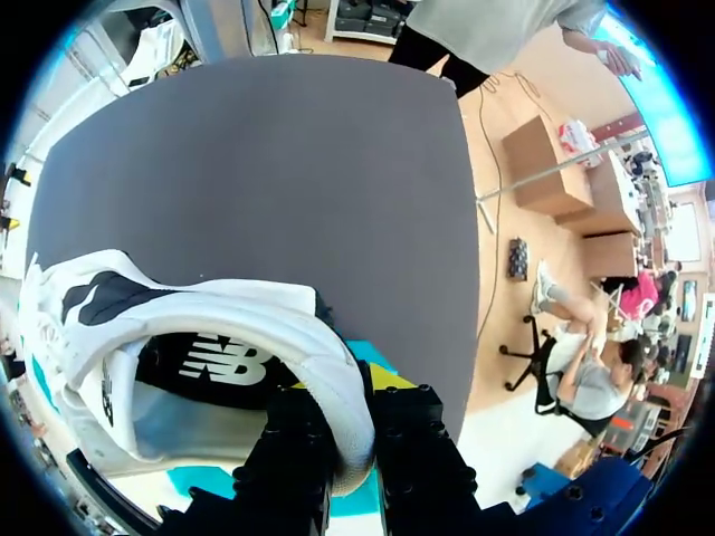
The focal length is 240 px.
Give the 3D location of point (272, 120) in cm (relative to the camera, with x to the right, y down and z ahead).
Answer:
(-16.2, -29.8, 36.7)

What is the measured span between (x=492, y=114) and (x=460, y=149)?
5.473ft

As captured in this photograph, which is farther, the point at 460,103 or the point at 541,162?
the point at 460,103

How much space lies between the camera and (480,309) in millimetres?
1283

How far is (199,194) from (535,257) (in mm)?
1954

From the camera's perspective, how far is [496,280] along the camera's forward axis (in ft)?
4.309

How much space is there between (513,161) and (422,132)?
4.896 ft

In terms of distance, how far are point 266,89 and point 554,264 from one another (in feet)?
7.143

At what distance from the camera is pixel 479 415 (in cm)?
127.5

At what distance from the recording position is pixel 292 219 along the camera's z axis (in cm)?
37.3

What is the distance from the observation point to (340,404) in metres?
0.068

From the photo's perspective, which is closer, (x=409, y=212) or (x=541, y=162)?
(x=409, y=212)

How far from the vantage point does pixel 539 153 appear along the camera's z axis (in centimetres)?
108.1

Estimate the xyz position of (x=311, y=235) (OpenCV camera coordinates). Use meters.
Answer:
(-0.072, -0.063, 0.378)

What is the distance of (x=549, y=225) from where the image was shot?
1.461m

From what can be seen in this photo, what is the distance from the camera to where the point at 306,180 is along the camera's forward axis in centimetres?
37.8

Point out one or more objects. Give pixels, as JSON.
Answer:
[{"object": "black insole", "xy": [211, 364]}]

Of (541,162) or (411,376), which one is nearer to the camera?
(411,376)
